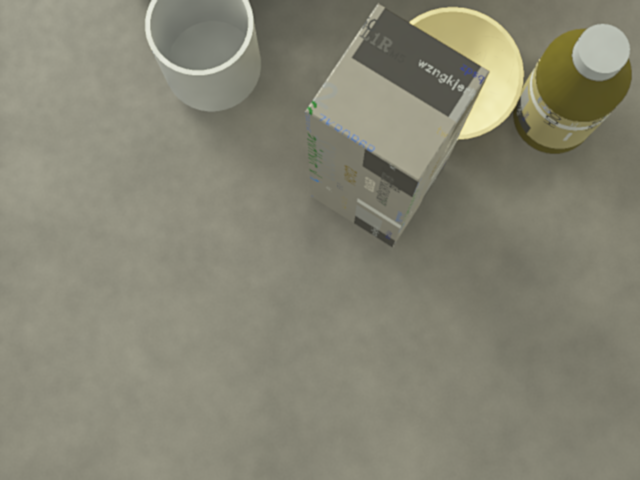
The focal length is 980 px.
the surface at x=97, y=75 depth from viewpoint: 704 millimetres.
the surface at x=450, y=122-to-bottle at pixel x=573, y=88 depth gap: 100 millimetres.
the box at pixel x=388, y=123 distance from lens: 491 millimetres.
